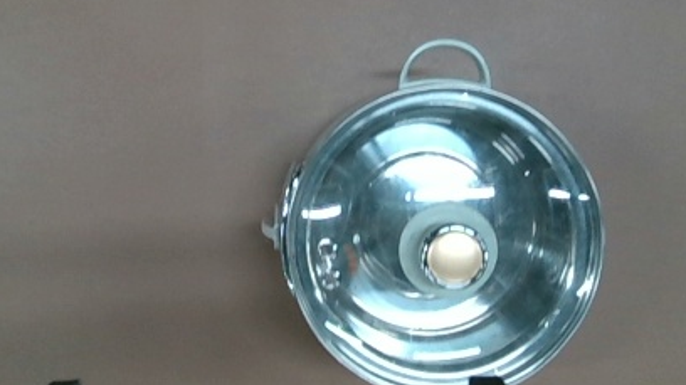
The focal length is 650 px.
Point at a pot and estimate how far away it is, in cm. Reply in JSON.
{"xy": [437, 226], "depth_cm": 45.6}
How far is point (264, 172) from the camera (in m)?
0.629
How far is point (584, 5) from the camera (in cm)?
61.4
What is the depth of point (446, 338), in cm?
56.4
